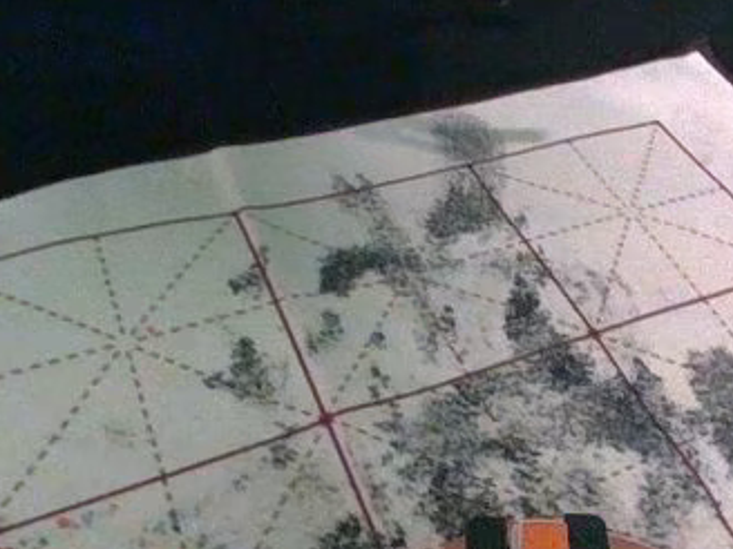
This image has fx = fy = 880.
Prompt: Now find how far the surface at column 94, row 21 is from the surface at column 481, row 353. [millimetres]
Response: approx 252 millimetres

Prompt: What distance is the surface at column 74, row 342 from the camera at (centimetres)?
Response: 29.3 centimetres from the camera.

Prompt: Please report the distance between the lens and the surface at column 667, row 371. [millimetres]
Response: Looks like 289 millimetres.

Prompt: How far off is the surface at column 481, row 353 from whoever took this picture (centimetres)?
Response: Roughly 29.3 centimetres from the viewpoint.

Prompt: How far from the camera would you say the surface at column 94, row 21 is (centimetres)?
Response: Estimated at 42.2 centimetres.

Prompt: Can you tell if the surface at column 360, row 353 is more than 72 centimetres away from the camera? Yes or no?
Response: no

